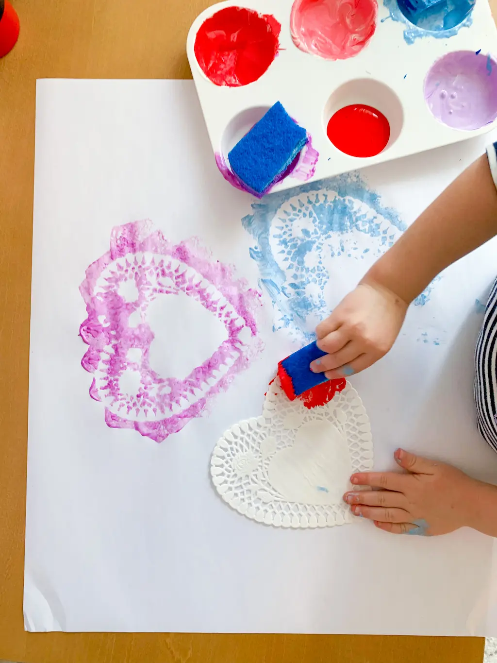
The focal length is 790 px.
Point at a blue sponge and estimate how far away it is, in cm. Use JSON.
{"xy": [267, 150], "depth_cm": 65.1}
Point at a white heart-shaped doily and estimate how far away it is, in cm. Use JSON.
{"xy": [294, 460], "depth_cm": 66.4}
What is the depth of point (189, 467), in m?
0.665
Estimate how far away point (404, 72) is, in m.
0.663
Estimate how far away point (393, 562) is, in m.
0.658
